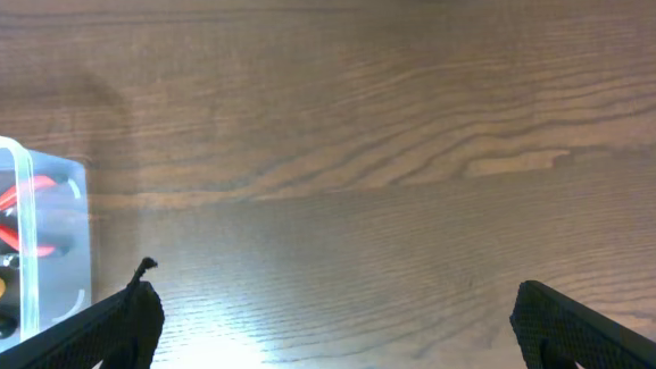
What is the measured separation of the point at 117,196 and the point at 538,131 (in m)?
0.446

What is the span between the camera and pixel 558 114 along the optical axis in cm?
39.5

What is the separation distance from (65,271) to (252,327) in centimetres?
18.3

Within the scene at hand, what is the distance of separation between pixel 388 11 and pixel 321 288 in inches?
11.86

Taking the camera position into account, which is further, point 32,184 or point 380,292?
point 380,292

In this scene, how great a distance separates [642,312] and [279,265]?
0.393 m

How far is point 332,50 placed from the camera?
387 mm

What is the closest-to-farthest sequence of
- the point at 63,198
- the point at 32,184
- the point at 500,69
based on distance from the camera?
the point at 32,184, the point at 63,198, the point at 500,69

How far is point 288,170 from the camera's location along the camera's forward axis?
0.380m

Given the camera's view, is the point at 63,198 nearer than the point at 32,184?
No

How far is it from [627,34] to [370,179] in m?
0.337

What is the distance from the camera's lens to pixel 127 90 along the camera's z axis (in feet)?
1.236

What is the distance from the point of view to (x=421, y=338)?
1.246 feet

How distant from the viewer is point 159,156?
1.233 ft

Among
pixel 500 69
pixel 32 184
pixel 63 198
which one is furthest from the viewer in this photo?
pixel 500 69

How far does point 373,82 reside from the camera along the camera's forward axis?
0.388m

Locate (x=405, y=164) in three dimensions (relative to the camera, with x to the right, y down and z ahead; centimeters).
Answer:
(8.1, -2.2, 38.6)

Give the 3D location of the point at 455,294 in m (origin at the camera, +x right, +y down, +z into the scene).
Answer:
(0.132, 0.115, 0.383)

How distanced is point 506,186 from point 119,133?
406 millimetres

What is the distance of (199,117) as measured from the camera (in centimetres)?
37.9

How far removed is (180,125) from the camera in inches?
14.87

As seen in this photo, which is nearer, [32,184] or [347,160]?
[32,184]

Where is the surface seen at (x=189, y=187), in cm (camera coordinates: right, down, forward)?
(-14.0, 0.3, 37.6)
